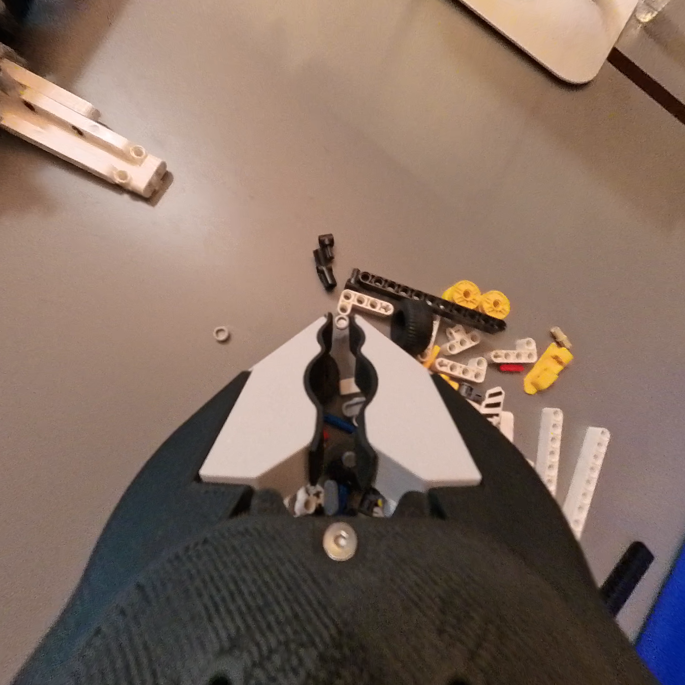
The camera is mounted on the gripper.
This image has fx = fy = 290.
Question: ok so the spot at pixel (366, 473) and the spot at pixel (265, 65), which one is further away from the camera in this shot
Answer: the spot at pixel (265, 65)

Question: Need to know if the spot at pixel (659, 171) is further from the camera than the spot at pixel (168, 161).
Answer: yes

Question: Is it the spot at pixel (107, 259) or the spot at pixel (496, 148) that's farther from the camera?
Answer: the spot at pixel (496, 148)

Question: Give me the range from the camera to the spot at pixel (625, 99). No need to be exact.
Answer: about 9 in

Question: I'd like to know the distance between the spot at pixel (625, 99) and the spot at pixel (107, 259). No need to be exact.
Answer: about 16 in

